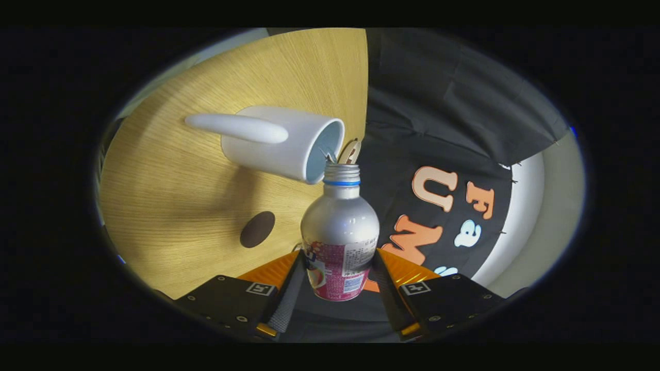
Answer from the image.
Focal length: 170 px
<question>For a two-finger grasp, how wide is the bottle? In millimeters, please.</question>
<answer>58 millimeters</answer>
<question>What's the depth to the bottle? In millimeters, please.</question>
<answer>105 millimeters</answer>
